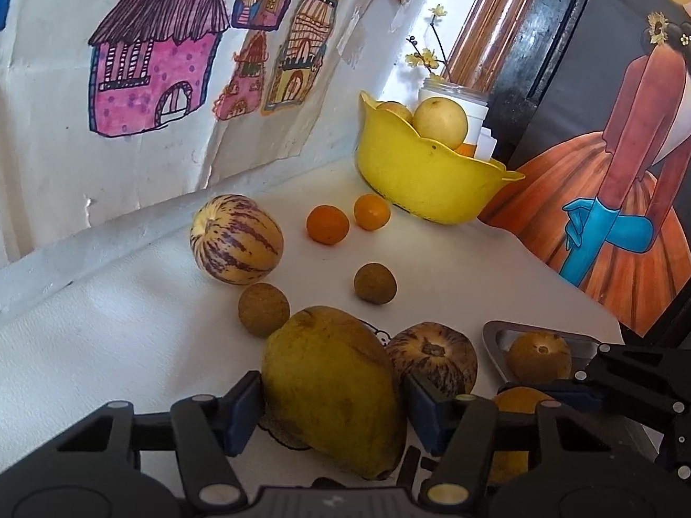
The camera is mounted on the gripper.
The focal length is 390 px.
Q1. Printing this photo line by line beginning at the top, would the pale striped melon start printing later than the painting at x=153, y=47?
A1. yes

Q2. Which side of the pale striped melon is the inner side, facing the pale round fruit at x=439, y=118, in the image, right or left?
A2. right

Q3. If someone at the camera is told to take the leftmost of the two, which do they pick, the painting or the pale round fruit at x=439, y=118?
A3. the painting

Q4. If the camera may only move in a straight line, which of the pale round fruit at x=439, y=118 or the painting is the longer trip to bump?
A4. the pale round fruit

